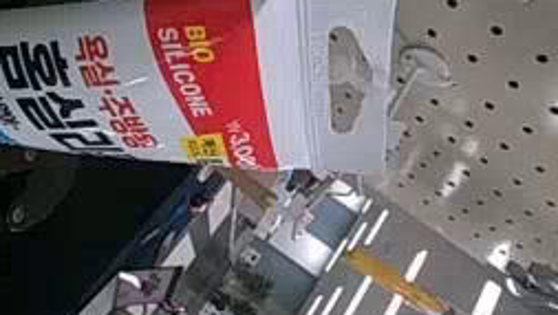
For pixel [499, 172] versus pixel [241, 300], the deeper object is pixel [241, 300].
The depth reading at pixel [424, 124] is 0.37 meters.
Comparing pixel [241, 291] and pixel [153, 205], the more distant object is pixel [241, 291].
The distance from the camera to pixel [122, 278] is 1.66 meters.
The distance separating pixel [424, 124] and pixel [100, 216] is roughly 1.33 meters.
